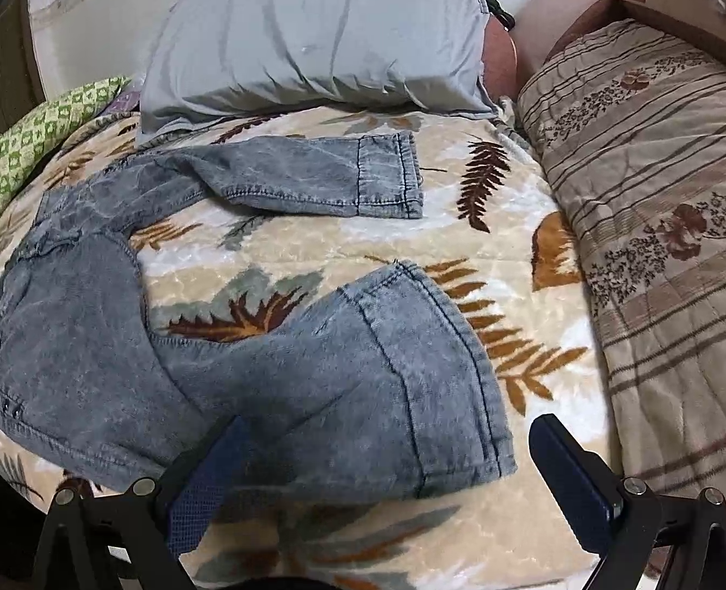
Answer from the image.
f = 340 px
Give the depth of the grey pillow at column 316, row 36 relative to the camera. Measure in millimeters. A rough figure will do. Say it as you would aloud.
four hundred fourteen millimetres
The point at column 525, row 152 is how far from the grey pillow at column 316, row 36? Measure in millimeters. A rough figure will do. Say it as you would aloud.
three hundred sixty-nine millimetres
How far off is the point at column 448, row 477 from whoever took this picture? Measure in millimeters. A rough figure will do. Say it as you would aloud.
one hundred fifty-five millimetres
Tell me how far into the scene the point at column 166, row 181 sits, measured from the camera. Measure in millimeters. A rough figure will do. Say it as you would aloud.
three hundred fifty-five millimetres
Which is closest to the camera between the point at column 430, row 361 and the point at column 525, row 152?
the point at column 430, row 361
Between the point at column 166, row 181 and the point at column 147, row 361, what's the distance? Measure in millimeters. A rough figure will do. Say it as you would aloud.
two hundred sixty-seven millimetres
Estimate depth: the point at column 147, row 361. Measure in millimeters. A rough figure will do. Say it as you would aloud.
one hundred ninety-three millimetres
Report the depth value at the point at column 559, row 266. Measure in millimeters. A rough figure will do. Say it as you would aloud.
two hundred seventy-seven millimetres
